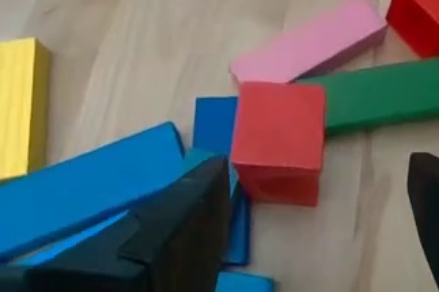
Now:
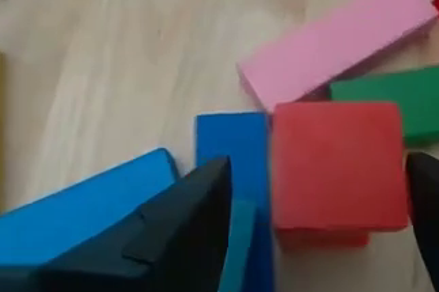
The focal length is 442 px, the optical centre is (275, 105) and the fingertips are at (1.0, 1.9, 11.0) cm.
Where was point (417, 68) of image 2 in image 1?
[370, 68]
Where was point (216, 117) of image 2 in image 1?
[211, 100]
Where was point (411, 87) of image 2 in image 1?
[363, 83]
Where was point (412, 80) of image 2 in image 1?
[364, 77]
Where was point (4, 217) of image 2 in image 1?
[48, 168]
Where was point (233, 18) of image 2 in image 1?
[227, 25]
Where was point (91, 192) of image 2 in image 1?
[114, 154]
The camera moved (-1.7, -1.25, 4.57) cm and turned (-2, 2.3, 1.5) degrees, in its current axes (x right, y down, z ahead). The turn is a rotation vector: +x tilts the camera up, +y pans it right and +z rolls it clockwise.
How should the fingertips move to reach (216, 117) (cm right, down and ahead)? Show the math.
In image 1: (211, 100)
Lens distortion: small
Corrected for the turn = (211, 100) rotated by (2, -2.3, -1.5) degrees = (192, 86)
Disparity in y = 86 - 117 = -31 px
Pixels from centre = 86 - 105 = -19 px
Depth = (focal length × move down - pixels from centre × move ahead) / disparity = (442 × (-1.25) - (-19) × 4.57) / (-31) = (-552.5 - (-86.83)) / (-31) = -465.67 / (-31) = 15.0 cm
Right of the camera = (x - centre x) × depth / focal length = (216 - 275) × 15.0 / 442 = -2.0 cm
Down from the camera = (y - centre y) × depth / focal length = (117 - 105) × 15.0 / 442 = 0.4 cm
From the fingertips = (right, down, depth) - fingertips = (-2.0, 0.4, 15.0) - (1.0, 1.9, 11.0) = (-3.0, -1.5, 4.0) cm
Is that point where the fingertips would close? no
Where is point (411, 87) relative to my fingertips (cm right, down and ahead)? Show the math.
In image 1: (363, 83)
Lens distortion: small
Corrected for the turn = (363, 83) rotated by (2, -2.3, -1.5) degrees = (344, 66)
Disparity in x = 344 - 411 = -67 px
Pixels from centre = 344 - 275 = 69 px
Depth = (focal length × move right - pixels from centre × move ahead) / disparity = (442 × (-1.7) - 69 × 4.57) / (-67) = (-751.4 - 315.33) / (-67) = -1066.73 / (-67) = 15.9 cm
Right of the camera = (x - centre x) × depth / focal length = (411 - 275) × 15.9 / 442 = 4.9 cm
Down from the camera = (y - centre y) × depth / focal length = (87 - 105) × 15.9 / 442 = -0.6 cm
From the fingertips = (right, down, depth) - fingertips = (4.9, -0.6, 15.9) - (1.0, 1.9, 11.0) = (3.9, -2.5, 4.9) cm
Is that point where the fingertips would close? no
